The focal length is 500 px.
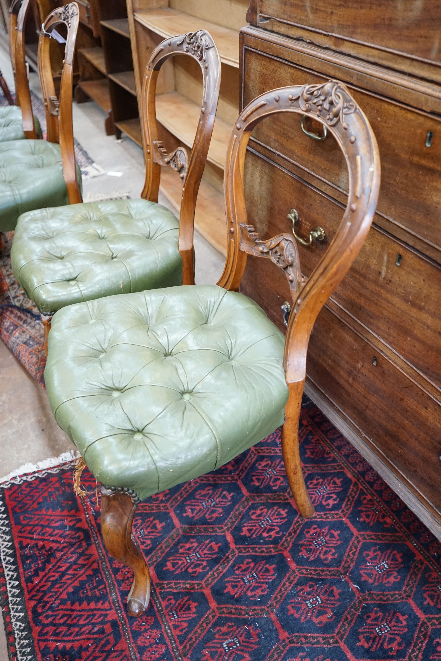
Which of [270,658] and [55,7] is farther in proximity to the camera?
[55,7]

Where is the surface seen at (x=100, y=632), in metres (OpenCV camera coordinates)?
(-0.26, 0.67, 1.11)

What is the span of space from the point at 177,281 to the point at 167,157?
35cm

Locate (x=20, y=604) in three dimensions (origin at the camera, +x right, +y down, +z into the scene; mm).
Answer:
(-458, 628, 1152)

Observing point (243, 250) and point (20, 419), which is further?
point (20, 419)

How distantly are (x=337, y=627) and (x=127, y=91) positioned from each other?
3.00 m

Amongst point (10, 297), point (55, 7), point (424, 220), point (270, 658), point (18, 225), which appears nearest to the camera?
point (424, 220)

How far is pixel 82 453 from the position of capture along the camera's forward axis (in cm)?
94

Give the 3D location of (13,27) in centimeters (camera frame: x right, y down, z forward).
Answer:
(-84, -123, 204)

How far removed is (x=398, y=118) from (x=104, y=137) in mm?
2841

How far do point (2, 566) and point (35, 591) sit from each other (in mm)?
116

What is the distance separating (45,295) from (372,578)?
106cm

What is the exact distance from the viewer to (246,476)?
1418 millimetres

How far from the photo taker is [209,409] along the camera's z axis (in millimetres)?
966

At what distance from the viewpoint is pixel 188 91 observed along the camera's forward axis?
2.58 m

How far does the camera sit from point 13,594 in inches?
46.1

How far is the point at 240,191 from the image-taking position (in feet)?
3.73

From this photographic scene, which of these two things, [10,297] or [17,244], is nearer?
[17,244]

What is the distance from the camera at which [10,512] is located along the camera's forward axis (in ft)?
4.40

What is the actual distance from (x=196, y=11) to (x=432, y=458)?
7.05 ft

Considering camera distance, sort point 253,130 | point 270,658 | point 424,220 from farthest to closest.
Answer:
point 253,130, point 270,658, point 424,220

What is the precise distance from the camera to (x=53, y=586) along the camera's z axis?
1183mm

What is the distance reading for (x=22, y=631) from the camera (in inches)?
43.6
